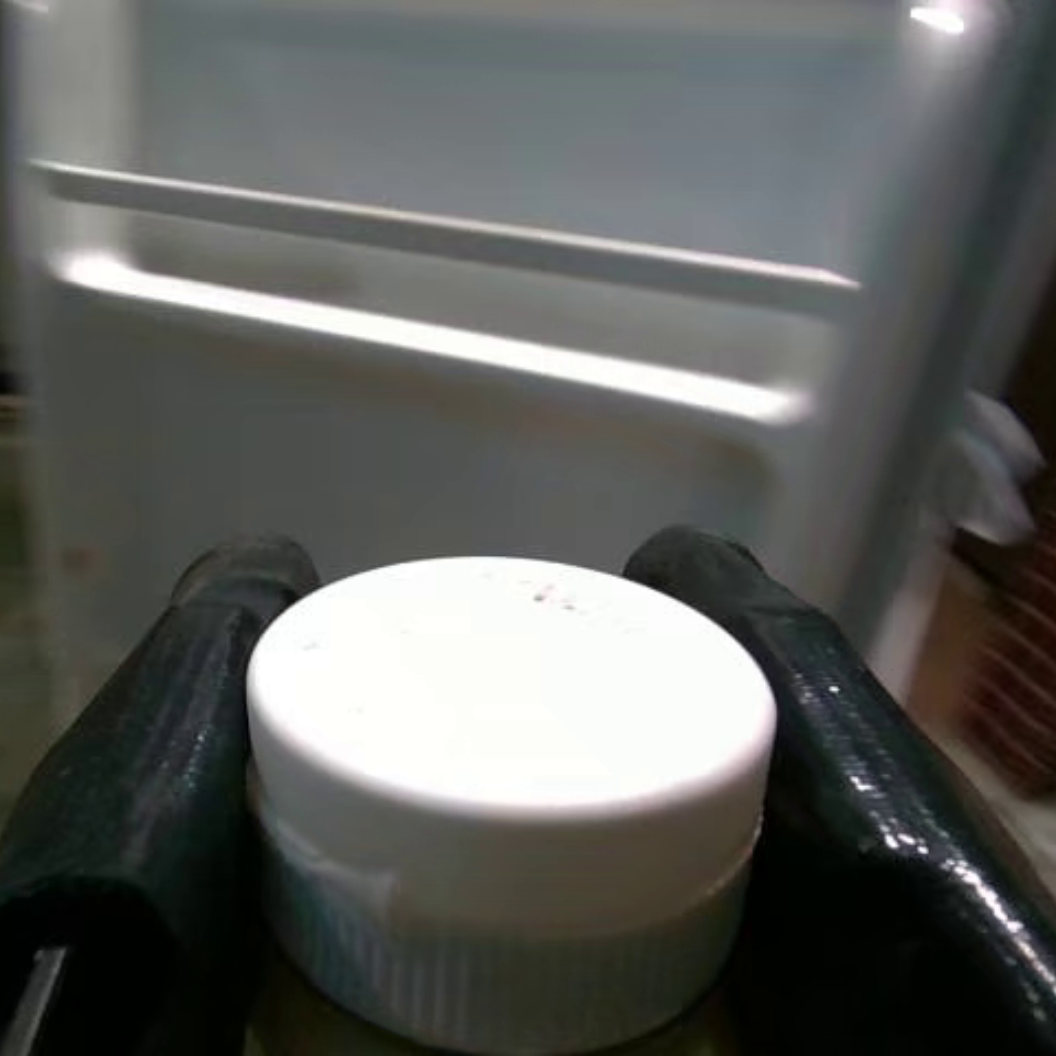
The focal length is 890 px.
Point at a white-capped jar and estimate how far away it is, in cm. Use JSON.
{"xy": [511, 753], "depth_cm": 5.7}
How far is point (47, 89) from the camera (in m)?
0.373
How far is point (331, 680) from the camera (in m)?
0.064
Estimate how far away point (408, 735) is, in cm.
5.9
